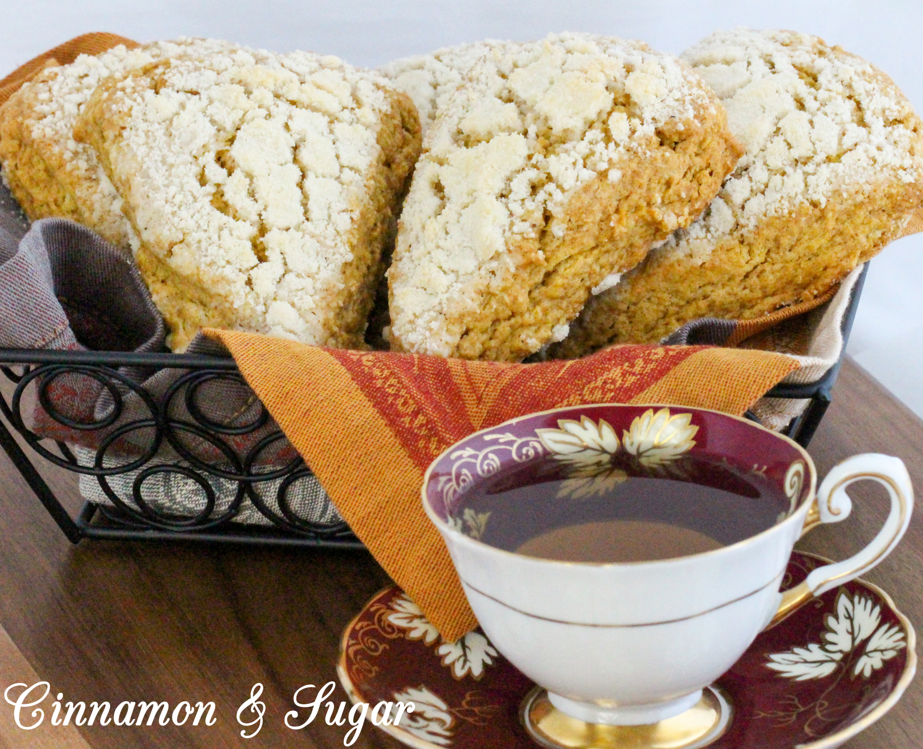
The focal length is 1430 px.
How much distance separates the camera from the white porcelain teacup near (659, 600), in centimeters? 31.2 centimeters
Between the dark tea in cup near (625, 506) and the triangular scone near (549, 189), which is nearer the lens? the dark tea in cup
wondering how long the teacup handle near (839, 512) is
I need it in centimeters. 4.9 centimeters
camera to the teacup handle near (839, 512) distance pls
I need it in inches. 13.1 inches
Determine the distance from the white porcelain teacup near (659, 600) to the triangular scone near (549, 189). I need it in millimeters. 154 millimeters
